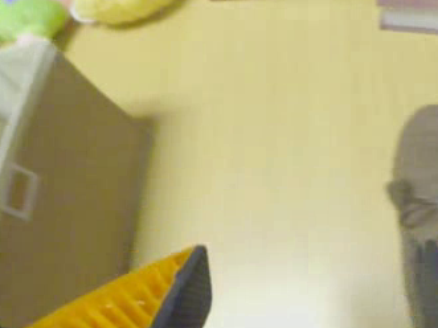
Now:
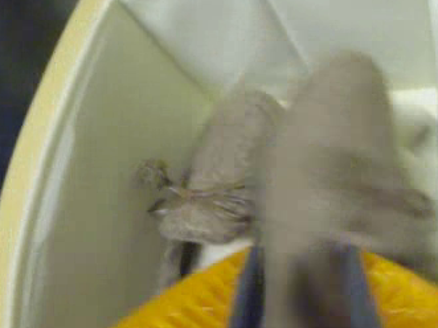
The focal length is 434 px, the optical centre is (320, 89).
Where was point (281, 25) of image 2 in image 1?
[19, 92]
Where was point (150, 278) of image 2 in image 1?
out of view
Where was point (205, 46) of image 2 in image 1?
out of view
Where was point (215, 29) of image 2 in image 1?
out of view
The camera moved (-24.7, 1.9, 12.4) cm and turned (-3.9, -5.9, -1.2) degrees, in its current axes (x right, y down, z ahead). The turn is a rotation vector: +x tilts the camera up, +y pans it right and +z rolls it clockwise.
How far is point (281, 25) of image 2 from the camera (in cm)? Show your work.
In image 1: (19, 92)
Lens distortion: too large to triangulate
Depth ≈ 27.9 cm
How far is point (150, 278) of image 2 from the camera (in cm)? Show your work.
In image 1: out of view, so can't triangulate
Depth ≈ 25.1 cm
